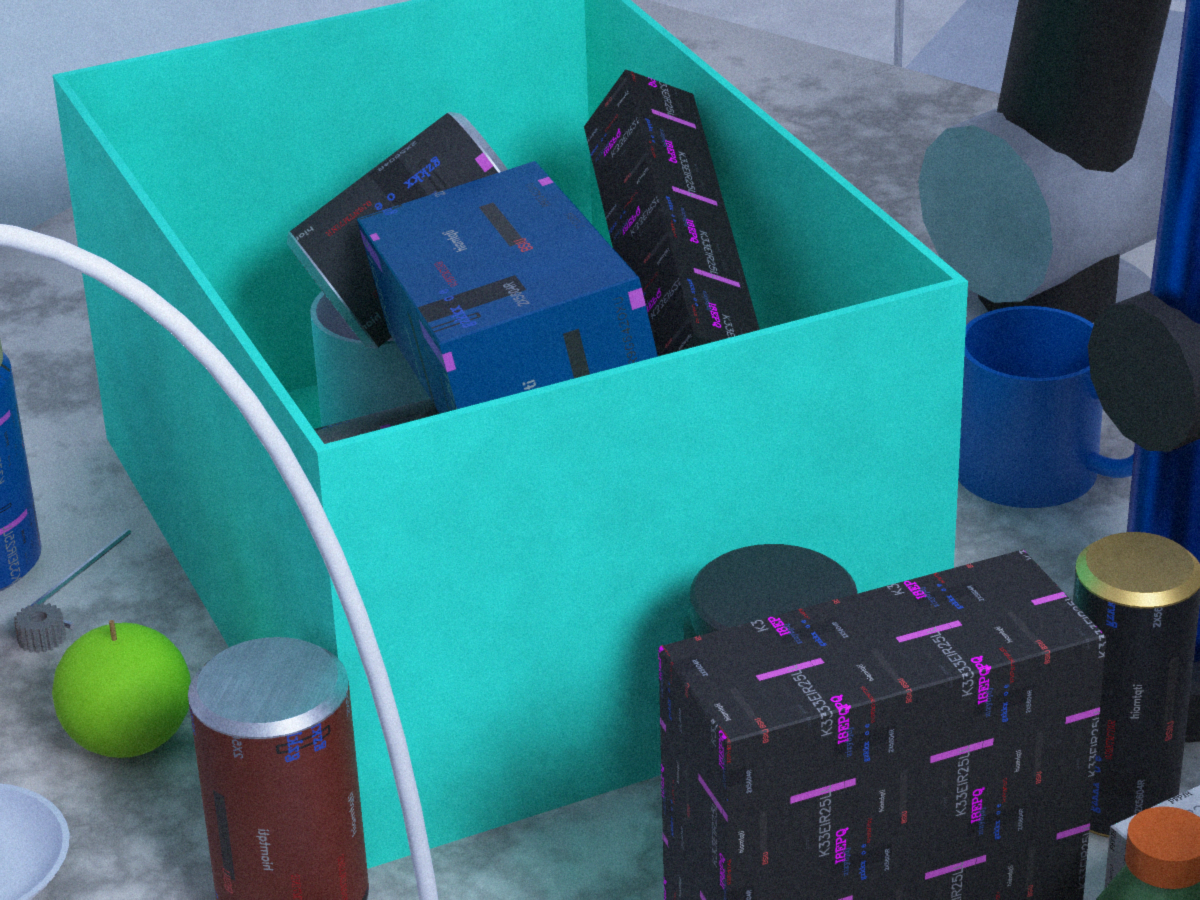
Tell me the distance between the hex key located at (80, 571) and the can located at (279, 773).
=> 1.1 ft
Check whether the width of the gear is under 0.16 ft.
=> Yes
